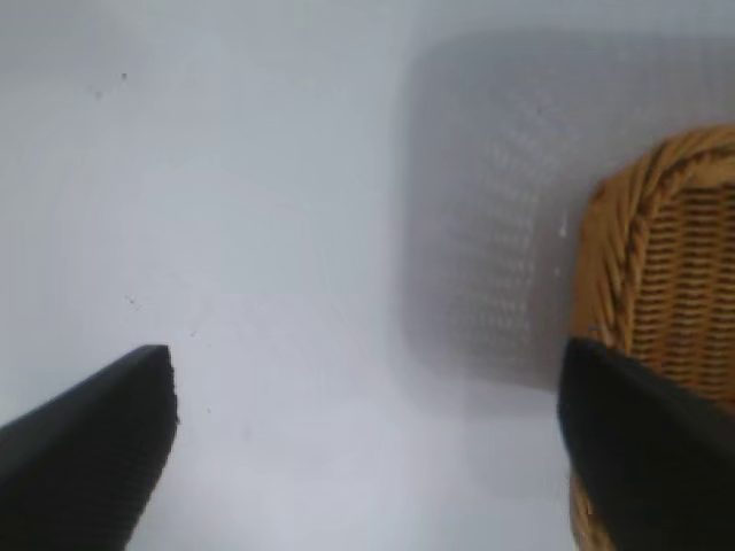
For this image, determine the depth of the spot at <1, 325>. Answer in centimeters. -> 28.0 cm
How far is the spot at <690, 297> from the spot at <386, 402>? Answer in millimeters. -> 165 mm
